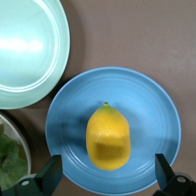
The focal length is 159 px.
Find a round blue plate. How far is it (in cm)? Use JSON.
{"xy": [151, 106], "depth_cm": 23.6}
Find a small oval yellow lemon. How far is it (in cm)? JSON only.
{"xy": [108, 136], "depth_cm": 19.1}
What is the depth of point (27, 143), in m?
0.269
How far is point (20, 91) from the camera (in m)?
0.241
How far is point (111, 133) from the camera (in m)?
0.191
